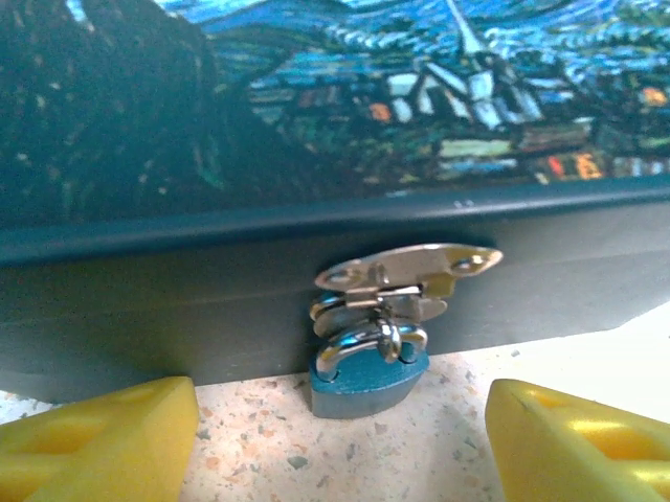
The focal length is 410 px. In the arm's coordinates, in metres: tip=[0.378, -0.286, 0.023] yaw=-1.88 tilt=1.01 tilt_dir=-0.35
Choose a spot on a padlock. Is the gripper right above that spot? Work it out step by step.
Padlock: at (366, 379)
Where the gripper would land: (340, 400)
Offset right in the image ≈ 0.005 m
Offset up in the image ≈ 0.002 m
Image right, in the arm's axes = (cos(yaw), sin(yaw)) = (cos(-1.88), sin(-1.88)) = (-0.304, -0.953)
Image up, in the arm's axes = (-sin(yaw), cos(yaw)) = (0.953, -0.304)
Move = offset right × image right + offset up × image up = 0.005 × (-0.304, -0.953) + 0.002 × (0.953, -0.304) = (0.000, -0.005) m
New position = tip + move = (0.378, -0.286) + (0.000, -0.005) = (0.378, -0.291) m
Length of the move = √(0.000² + (-0.005)²) = 0.005 m
Lined up (within 0.02 m)? 0.005 < 0.02, so yes
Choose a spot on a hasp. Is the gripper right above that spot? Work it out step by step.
Hasp: at (407, 267)
Where the gripper would land: (340, 400)
Offset right in the image ≈ 0.006 m
Offset up in the image ≈ 0.008 m
Image right, in the arm's axes = (cos(yaw), sin(yaw)) = (cos(-1.88), sin(-1.88)) = (-0.304, -0.953)
Image up, in the arm's axes = (-sin(yaw), cos(yaw)) = (0.953, -0.304)
Move = offset right × image right + offset up × image up = 0.006 × (-0.304, -0.953) + 0.008 × (0.953, -0.304) = (0.006, -0.008) m
New position = tip + move = (0.378, -0.286) + (0.006, -0.008) = (0.384, -0.294) m
Length of the move = √(0.006² + (-0.008)²) = 0.010 m
Lined up (within 0.02 m)? 0.010 < 0.02, so yes
